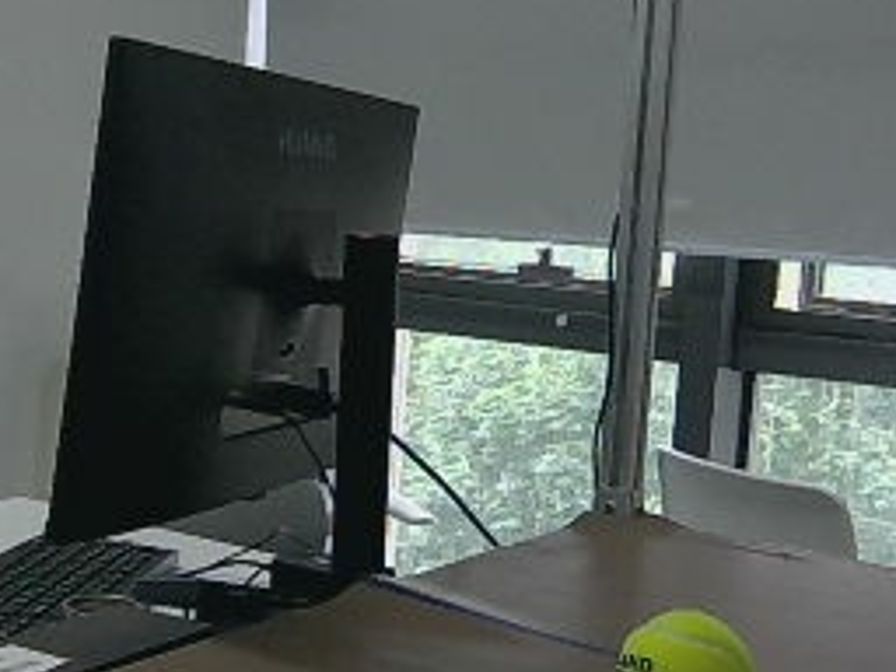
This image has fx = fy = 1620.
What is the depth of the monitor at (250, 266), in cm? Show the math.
Real size ≈ 31.2 cm
Edge pixels: (220, 505), (275, 75)
Size in the image = √((275 − 220)² + (505 − 75)²) = 434 px
Depth = focal length × real size ÷ size in the image = 1620 × 31.2 ÷ 434 = 116.5 cm
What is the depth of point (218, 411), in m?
1.15
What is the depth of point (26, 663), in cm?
98.5
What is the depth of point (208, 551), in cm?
152.1
